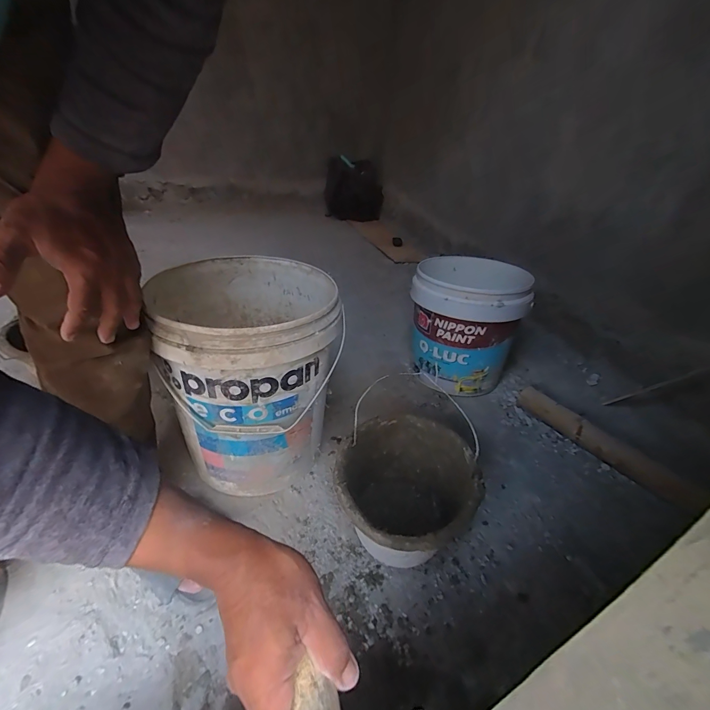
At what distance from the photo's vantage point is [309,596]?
9.72 inches

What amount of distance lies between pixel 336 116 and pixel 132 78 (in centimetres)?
249.7

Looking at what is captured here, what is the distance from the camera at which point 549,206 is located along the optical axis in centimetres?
122.9

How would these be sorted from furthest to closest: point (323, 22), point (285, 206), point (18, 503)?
point (285, 206), point (323, 22), point (18, 503)

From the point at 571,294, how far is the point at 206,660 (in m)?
1.310

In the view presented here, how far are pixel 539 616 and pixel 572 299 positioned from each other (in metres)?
0.973

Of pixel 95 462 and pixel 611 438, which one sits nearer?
pixel 95 462

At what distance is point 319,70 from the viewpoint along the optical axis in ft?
7.318

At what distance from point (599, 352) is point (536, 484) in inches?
22.26

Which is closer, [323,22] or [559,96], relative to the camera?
[559,96]

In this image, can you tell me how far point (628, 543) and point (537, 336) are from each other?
2.360 feet

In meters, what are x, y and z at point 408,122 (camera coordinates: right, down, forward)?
(0.298, -1.294, 1.962)

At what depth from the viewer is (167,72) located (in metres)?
0.285

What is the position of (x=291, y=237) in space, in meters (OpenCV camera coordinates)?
(-0.478, -0.890, 2.672)

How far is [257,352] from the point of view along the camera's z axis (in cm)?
47.0

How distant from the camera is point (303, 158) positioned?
252.9cm

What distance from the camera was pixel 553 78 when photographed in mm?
1134

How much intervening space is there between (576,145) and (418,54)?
44.55 inches

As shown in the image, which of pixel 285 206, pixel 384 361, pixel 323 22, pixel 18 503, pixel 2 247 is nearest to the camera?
pixel 18 503

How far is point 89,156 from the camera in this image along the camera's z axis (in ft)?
1.033

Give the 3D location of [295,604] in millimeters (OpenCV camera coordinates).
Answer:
(-40, 169, 239)

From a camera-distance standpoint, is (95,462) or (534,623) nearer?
(95,462)

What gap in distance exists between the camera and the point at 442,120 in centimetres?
166.0
